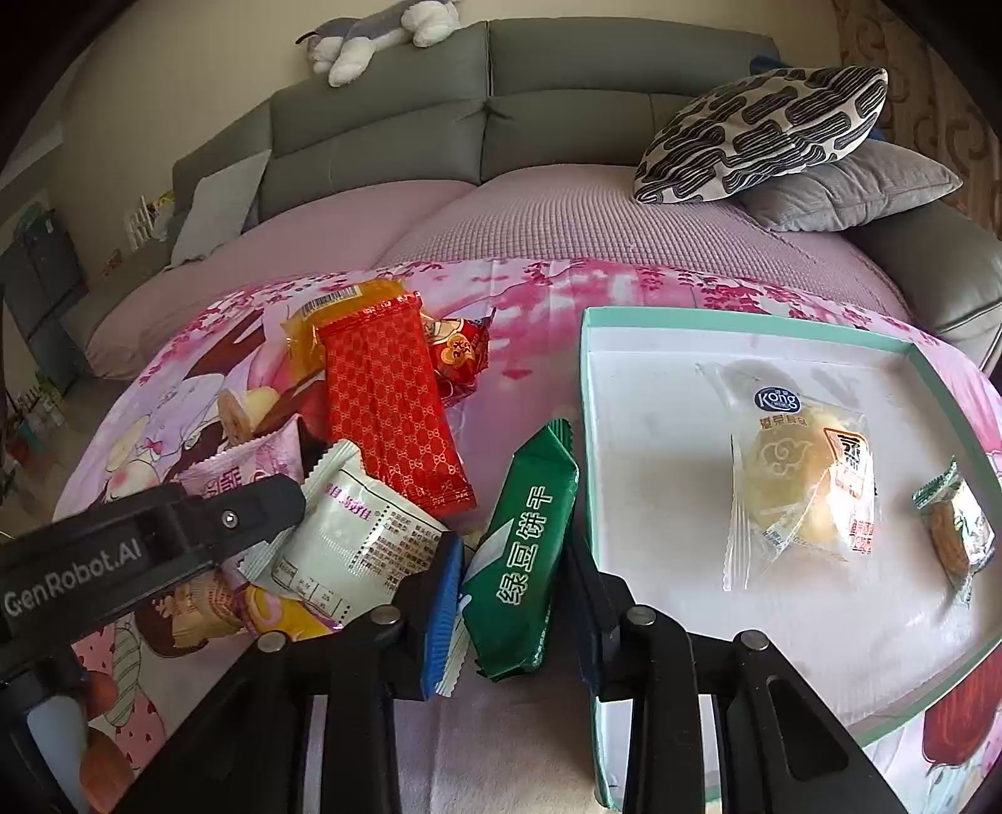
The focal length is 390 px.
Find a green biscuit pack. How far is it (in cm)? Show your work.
Location: (533, 551)
Endpoints: (481, 540), (560, 556)
Size in the image = √((560 - 481)² + (556 - 540)²) = 81 px
Actual size ≈ 2.4 cm
Distance = focal length × actual size / size in the image = 390 × 2.4 / 81 = 11.6 cm
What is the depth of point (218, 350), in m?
0.288
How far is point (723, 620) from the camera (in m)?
0.119
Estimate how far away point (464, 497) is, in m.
0.148
